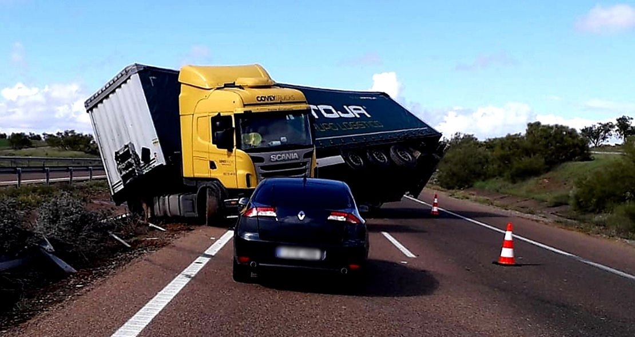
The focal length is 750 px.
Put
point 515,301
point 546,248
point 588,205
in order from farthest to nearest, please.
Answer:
point 588,205 > point 546,248 > point 515,301

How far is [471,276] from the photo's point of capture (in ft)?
37.0

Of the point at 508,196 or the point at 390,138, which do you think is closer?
the point at 390,138

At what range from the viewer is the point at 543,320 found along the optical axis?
806 cm

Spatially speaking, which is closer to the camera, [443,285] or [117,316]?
[117,316]

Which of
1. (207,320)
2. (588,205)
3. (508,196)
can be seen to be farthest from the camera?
(508,196)

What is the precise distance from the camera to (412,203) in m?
34.8

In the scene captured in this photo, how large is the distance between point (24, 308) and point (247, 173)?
29.4 ft

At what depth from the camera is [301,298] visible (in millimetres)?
8820

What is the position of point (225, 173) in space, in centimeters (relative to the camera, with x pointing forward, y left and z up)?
(1720, 212, -12)

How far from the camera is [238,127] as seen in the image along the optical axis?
664 inches

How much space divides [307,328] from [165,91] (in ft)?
40.4

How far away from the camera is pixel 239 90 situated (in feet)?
56.7

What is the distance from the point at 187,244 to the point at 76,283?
4801 millimetres

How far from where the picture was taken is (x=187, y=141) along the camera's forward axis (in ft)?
59.4

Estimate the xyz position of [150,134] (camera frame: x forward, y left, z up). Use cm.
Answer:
(1820, 406, 83)

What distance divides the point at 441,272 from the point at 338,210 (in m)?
2.85

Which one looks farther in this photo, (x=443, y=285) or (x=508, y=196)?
(x=508, y=196)

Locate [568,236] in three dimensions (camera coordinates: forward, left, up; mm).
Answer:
(20953, -7018, -1884)

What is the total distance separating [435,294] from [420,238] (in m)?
7.46

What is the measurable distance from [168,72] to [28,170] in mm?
20354

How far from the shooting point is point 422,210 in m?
29.0

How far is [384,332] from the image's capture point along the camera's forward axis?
7.13 meters
